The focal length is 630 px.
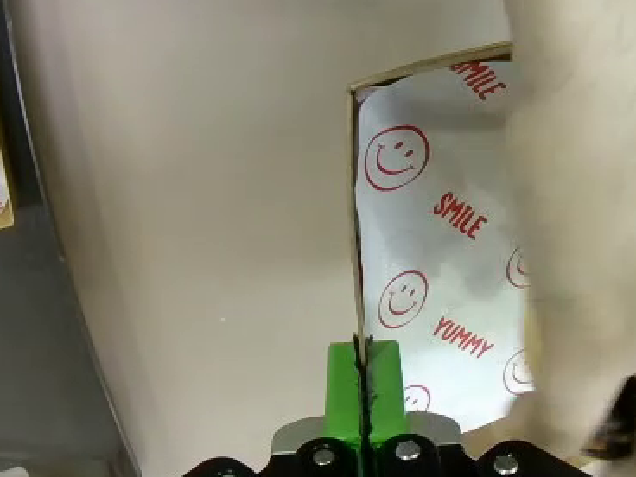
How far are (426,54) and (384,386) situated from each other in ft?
0.794

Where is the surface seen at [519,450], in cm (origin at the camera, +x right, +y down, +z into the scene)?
(3.5, 3.8, 10.2)

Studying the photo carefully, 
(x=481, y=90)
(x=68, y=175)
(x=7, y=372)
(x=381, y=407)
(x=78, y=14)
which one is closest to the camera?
(x=381, y=407)

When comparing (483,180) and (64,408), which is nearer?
(483,180)

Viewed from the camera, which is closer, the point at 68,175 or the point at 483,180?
the point at 483,180

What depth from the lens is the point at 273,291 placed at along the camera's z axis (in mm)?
375

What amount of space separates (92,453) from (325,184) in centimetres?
26.0

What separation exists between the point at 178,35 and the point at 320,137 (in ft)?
0.316

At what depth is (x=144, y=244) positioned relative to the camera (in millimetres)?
363

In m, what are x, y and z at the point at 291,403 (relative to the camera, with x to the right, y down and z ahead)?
(-0.018, 0.109, 0.404)

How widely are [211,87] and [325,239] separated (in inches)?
4.29

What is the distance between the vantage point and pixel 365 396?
130 mm

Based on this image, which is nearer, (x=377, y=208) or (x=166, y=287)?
(x=377, y=208)

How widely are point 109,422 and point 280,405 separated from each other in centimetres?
12.1

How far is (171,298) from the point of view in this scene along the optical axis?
375mm

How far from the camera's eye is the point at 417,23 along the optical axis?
0.323 meters

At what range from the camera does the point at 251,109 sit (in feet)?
1.106

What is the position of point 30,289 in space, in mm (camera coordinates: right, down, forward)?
(-183, 35, 370)

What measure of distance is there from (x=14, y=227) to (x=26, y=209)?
1.5 cm

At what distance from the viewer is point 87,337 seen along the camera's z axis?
383 mm

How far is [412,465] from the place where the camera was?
10.2 centimetres

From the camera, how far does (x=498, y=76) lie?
0.478 ft

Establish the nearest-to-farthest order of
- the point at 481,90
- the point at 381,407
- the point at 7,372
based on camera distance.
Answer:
1. the point at 381,407
2. the point at 481,90
3. the point at 7,372
